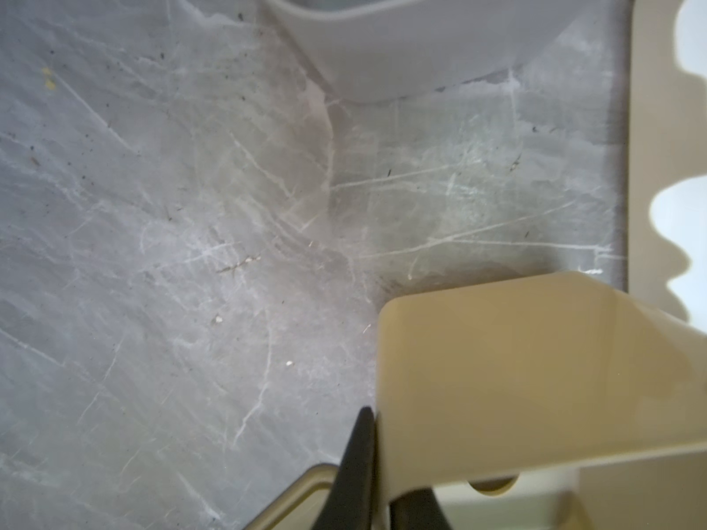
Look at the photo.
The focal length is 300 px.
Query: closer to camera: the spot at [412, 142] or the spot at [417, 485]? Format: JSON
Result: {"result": "spot at [417, 485]"}
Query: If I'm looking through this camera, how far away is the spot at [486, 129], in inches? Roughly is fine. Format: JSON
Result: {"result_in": 6}
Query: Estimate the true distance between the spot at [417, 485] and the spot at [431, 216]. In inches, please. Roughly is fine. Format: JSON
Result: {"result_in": 5}
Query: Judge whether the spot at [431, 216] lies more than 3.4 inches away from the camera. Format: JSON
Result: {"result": true}
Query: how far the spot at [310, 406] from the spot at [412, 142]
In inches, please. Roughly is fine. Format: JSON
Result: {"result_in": 6}
